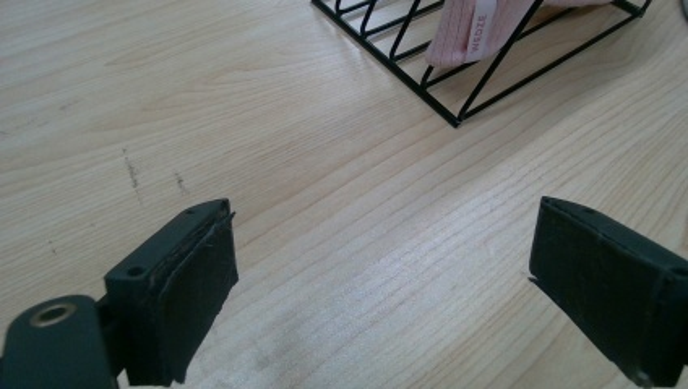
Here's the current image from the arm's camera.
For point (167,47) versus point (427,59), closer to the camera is point (427,59).
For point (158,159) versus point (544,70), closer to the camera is point (158,159).
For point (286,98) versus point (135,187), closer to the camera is point (135,187).
